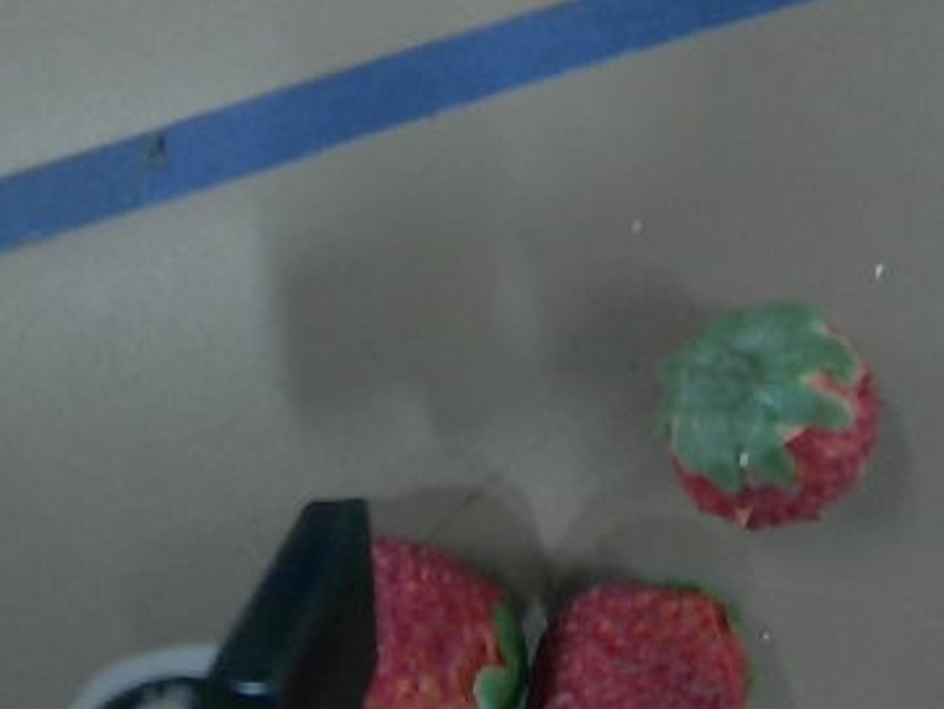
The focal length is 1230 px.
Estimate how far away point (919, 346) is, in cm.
19.8
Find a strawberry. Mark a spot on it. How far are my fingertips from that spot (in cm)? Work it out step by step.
Where the fingertips would meet: at (736, 534), depth ≈ 15.9 cm
Strawberry: at (641, 671), depth ≈ 17.2 cm
Ahead = object depth − fingertip depth = 17.2 − 15.9 = 1.3 cm
Right of the fingertips ≈ -1.2 cm
Down from the fingertips ≈ 2.2 cm
Total distance = √(ahead² + right² + down²) = √(1.3² + (-1.2)² + 2.2²) = 2.8 cm
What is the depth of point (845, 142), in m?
0.189
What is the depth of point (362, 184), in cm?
17.8
